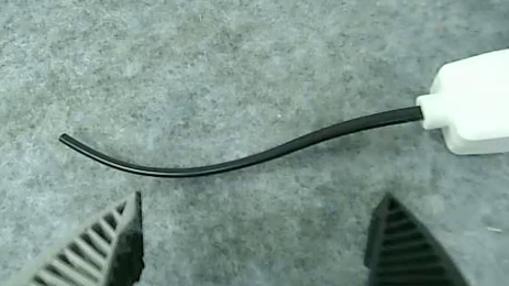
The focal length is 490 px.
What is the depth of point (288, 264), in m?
0.159
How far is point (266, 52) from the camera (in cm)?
19.7
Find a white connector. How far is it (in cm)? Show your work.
Position in the image: (488, 99)
Edges: (480, 55), (493, 152)
Size in pixels = √((493 − 480)² + (152 − 55)²) = 98 px
Real size ≈ 3.1 cm
Depth = focal length × real size ÷ size in pixels = 490 × 3.1 ÷ 98 = 15.5 cm
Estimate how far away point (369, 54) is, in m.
0.187
